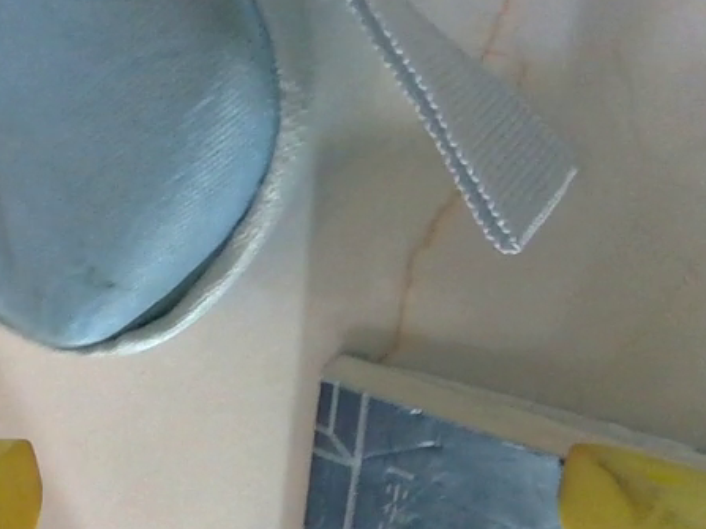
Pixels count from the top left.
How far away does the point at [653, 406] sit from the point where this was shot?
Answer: ~10.7 centimetres
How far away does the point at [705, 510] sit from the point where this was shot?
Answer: ~7.5 centimetres
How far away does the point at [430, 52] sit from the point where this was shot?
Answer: ~8.4 centimetres
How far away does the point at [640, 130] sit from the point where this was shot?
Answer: ~9.3 centimetres
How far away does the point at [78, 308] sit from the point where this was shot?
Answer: ~8.9 centimetres
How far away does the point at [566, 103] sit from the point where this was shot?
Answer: ~9.3 centimetres
